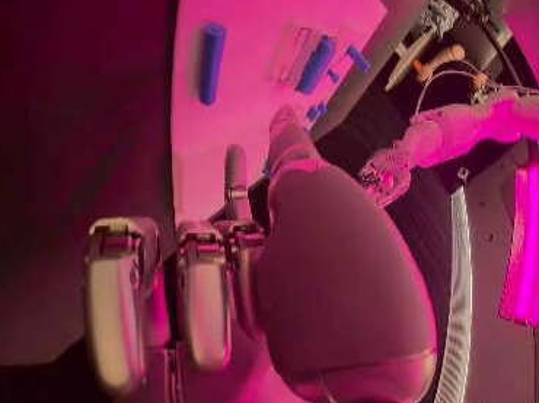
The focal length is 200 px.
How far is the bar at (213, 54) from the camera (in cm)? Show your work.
Physical size: about 4.9 cm
Opposite edges: (210, 105), (215, 24)
Size in the image = sqrt((215 - 210)^2 + (105 - 24)^2) = 81 px
Depth = focal length * physical size / size in the image = 200 * 4.9 / 81 = 12.1 cm
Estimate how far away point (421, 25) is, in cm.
106.3
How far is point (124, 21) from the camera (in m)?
0.07
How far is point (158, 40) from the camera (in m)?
0.09
